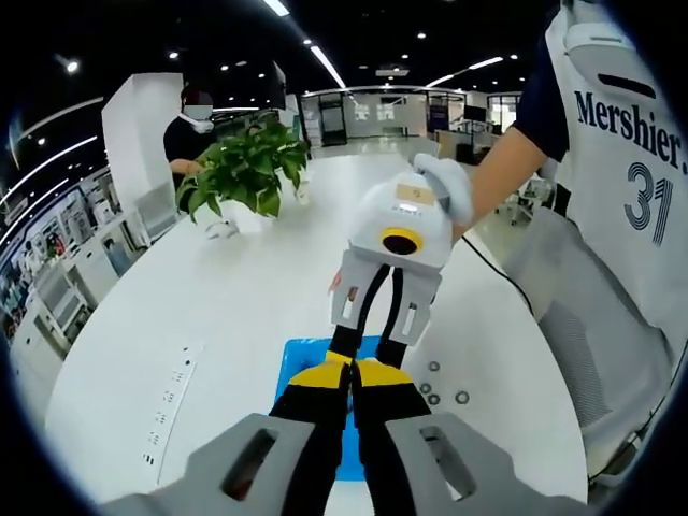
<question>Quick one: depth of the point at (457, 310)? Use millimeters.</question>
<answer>The camera is 341mm from the point at (457, 310).</answer>
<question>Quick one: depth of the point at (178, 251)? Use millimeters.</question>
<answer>The camera is 624mm from the point at (178, 251).</answer>
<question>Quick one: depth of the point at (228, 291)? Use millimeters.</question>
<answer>The camera is 433mm from the point at (228, 291).</answer>
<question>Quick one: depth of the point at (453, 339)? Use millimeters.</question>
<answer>The camera is 297mm from the point at (453, 339).</answer>
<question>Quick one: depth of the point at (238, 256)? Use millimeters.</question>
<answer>The camera is 551mm from the point at (238, 256).</answer>
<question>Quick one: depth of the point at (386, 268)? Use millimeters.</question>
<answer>The camera is 190mm from the point at (386, 268).</answer>
